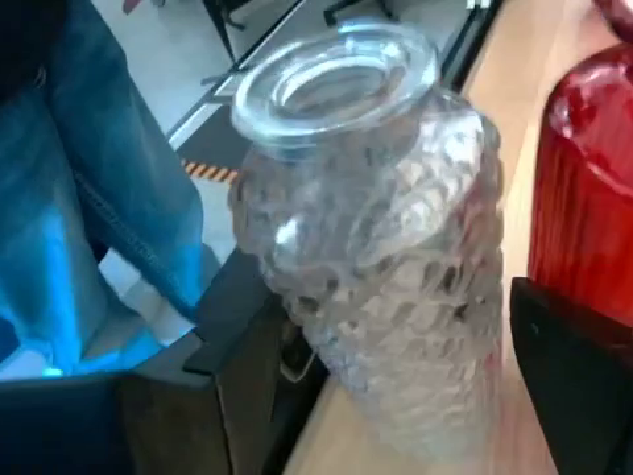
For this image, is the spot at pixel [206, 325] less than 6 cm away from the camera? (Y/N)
N.
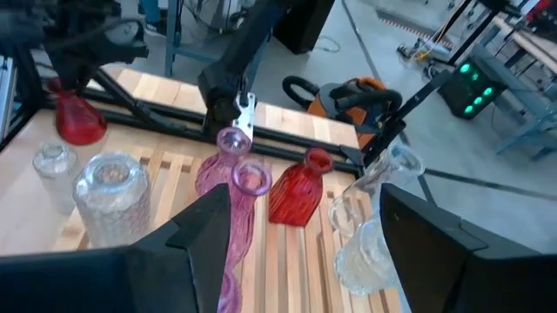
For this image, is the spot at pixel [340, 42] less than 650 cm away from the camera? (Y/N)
Y.
